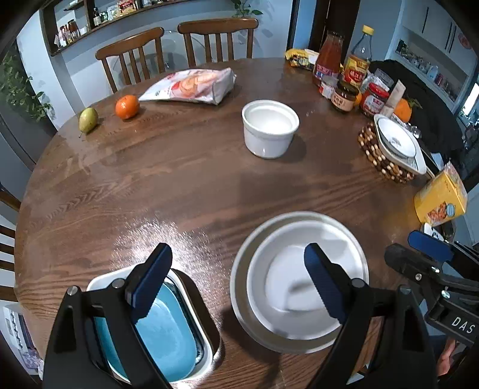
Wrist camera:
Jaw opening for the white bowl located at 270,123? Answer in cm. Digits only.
7.6

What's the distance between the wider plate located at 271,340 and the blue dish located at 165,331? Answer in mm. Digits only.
121

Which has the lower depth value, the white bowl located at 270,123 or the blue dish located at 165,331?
blue dish

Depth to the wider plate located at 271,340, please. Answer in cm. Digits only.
12.0

